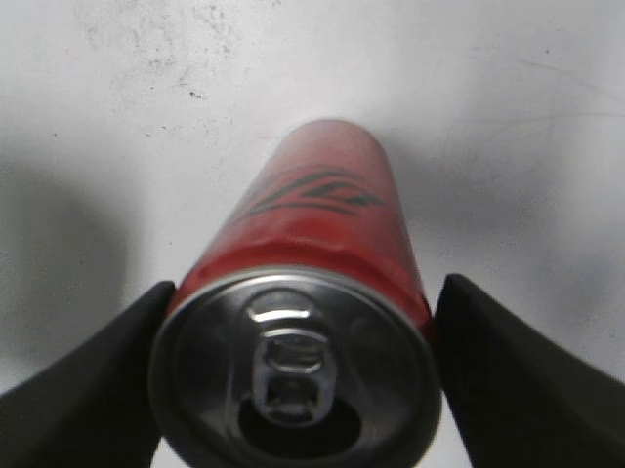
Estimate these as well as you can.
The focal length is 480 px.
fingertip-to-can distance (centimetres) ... 4
